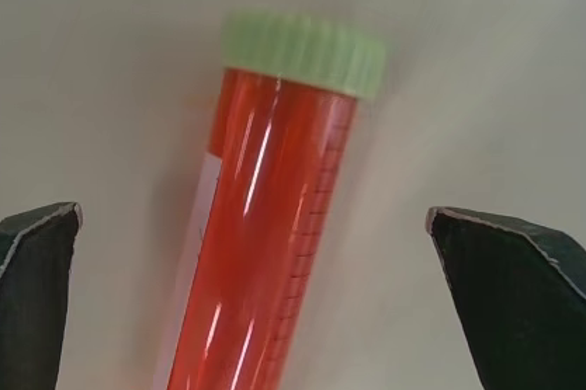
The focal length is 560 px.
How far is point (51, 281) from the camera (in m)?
0.08
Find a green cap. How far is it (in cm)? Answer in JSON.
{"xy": [297, 48], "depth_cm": 11.0}
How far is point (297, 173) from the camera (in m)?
0.12
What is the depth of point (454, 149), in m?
0.13
